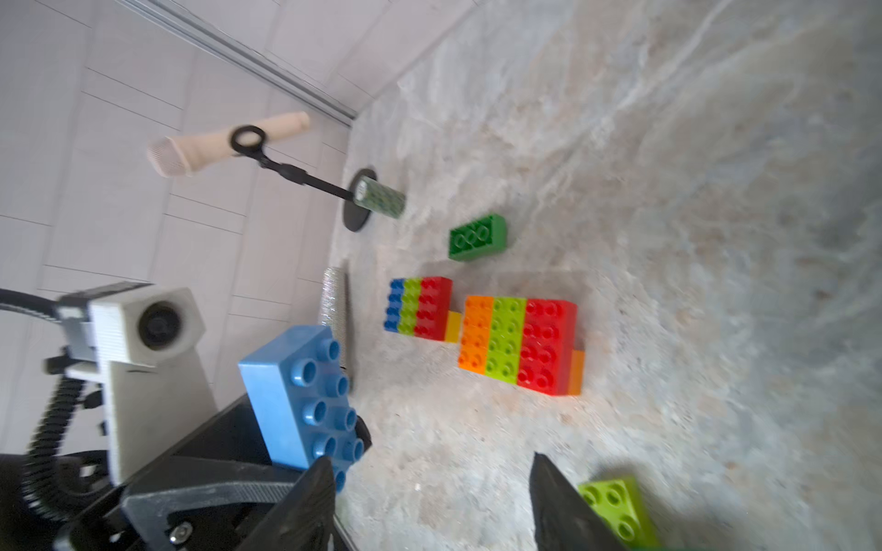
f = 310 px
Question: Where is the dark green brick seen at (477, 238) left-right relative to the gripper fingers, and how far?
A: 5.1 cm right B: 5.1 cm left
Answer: A

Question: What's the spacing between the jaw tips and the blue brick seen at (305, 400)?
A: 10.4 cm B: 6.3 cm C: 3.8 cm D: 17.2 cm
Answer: B

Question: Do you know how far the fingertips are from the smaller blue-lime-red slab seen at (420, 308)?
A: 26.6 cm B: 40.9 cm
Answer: A

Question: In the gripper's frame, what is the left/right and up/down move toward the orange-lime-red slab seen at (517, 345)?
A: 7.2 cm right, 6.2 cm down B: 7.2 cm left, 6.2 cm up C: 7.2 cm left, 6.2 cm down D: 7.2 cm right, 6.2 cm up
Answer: A

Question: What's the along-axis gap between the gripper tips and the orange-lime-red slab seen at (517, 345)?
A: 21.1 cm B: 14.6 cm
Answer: B

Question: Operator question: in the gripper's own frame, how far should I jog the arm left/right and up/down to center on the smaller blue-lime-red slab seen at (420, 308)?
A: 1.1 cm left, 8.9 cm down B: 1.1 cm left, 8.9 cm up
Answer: A

